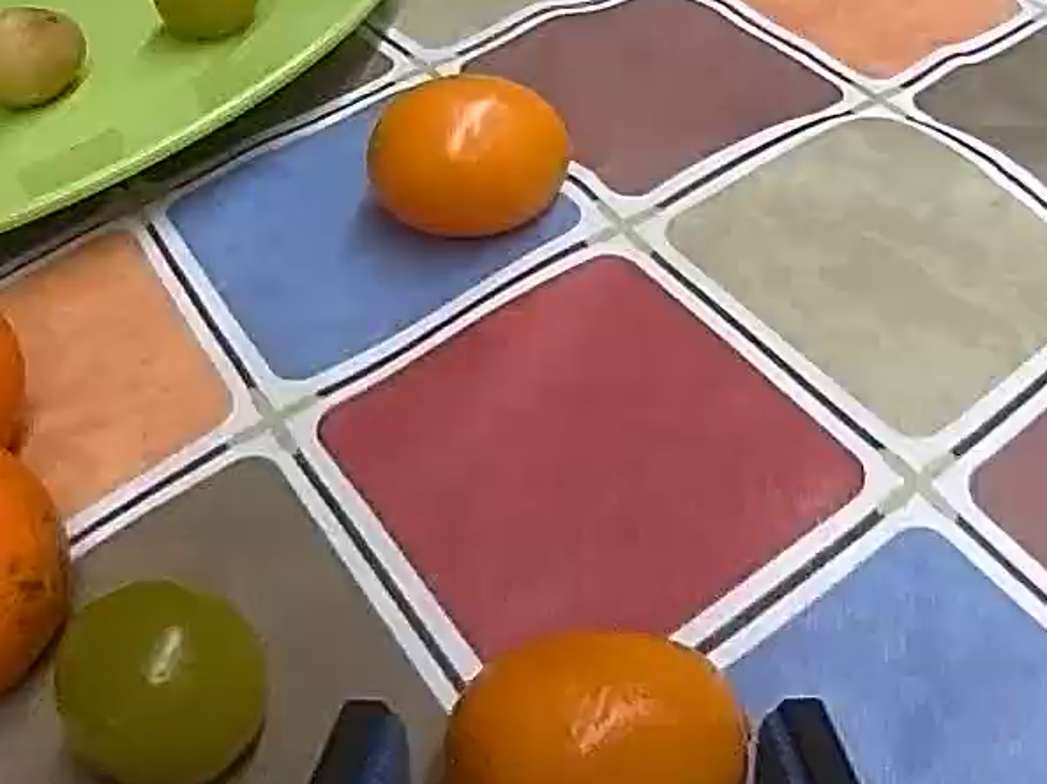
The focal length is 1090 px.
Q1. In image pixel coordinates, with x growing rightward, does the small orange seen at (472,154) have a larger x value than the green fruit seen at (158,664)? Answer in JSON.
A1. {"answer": "yes"}

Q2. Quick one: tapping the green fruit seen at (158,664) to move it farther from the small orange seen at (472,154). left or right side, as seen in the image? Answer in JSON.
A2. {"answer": "right"}

